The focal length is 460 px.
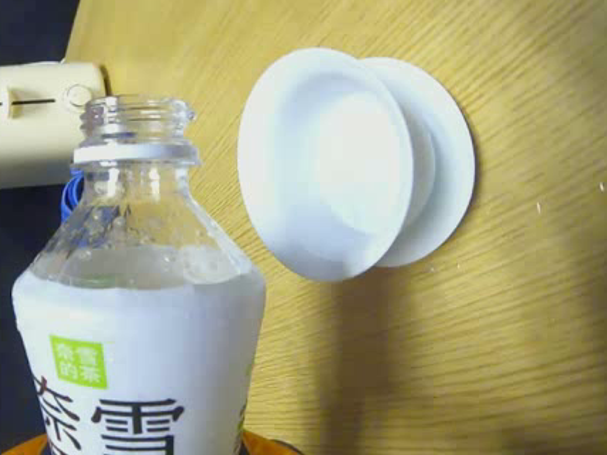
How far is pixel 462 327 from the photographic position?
0.208 metres

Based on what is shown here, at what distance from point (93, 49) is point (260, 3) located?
1.310 ft

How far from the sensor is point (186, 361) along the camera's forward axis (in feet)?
0.270

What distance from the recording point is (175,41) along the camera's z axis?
0.382 m

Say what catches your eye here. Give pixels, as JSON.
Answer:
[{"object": "white teacup", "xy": [324, 161]}, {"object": "water bottle", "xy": [140, 397]}, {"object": "desk", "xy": [506, 10]}]

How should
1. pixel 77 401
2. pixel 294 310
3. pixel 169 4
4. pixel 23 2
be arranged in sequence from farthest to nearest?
pixel 23 2
pixel 169 4
pixel 294 310
pixel 77 401

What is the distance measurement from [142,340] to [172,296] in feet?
0.036

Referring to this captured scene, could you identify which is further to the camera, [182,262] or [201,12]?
[201,12]

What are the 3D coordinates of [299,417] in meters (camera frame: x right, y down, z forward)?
(0.006, 0.150, 0.299)

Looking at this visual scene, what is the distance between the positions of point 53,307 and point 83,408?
1.04 inches

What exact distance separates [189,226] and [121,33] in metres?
0.498

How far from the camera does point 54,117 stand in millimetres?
435

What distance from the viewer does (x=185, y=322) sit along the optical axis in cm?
8.1

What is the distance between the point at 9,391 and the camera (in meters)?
0.448

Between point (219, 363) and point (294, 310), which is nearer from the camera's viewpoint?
point (219, 363)

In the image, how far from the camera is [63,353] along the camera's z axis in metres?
0.076

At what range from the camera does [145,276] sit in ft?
0.269

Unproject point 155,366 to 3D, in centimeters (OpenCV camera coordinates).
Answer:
(-2.7, 3.0, 7.9)
